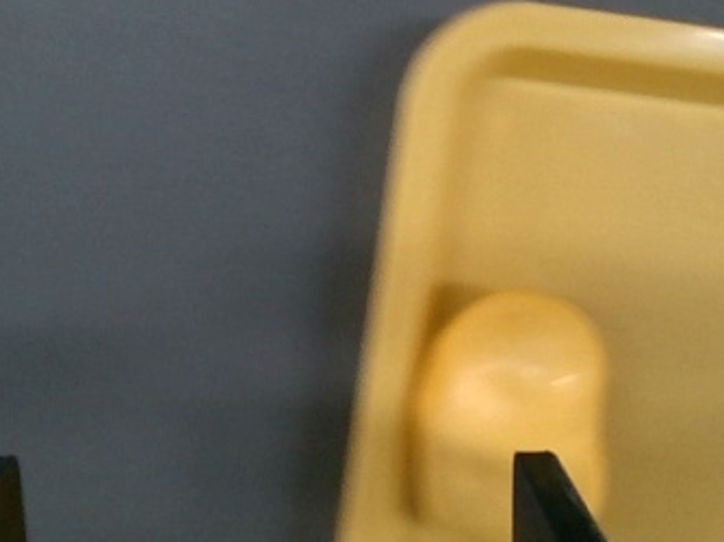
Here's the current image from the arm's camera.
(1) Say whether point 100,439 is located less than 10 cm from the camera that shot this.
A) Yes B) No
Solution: B
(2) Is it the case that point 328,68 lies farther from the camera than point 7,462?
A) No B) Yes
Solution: B
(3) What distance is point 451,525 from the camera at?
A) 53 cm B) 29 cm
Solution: B
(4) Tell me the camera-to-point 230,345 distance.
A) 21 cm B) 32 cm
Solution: B
